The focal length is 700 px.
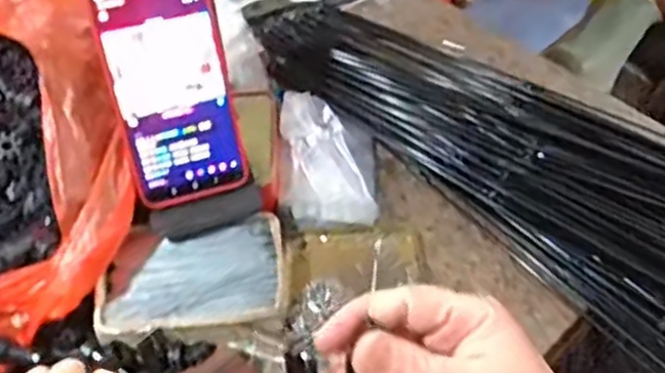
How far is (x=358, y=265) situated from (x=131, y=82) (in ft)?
0.695

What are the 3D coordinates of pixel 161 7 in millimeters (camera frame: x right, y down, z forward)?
(-111, -117, 449)

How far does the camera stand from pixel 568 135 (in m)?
0.581

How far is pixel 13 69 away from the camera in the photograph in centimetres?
50.9

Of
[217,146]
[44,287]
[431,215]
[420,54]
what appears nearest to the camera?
[44,287]

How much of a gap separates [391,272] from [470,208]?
0.291 feet

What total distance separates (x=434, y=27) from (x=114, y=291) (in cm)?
41.6

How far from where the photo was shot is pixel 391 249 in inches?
21.51

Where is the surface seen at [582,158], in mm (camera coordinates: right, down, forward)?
(202, -23, 566)

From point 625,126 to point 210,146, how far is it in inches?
14.18

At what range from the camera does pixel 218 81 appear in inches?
18.71

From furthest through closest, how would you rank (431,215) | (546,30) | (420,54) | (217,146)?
(546,30) → (420,54) → (431,215) → (217,146)

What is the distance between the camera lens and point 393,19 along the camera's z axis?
730 millimetres

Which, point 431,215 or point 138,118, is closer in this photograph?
point 138,118

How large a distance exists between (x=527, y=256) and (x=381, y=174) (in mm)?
140

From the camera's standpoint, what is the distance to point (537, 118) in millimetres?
596

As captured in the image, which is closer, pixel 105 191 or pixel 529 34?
pixel 105 191

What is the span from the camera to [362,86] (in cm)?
61.9

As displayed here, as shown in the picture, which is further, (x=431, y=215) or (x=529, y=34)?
(x=529, y=34)

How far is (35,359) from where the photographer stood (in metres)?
0.455

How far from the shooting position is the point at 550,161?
1.847 feet

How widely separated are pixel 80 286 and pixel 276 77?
271mm

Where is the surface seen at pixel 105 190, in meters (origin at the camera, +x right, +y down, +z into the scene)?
(-0.152, 0.002, 0.463)
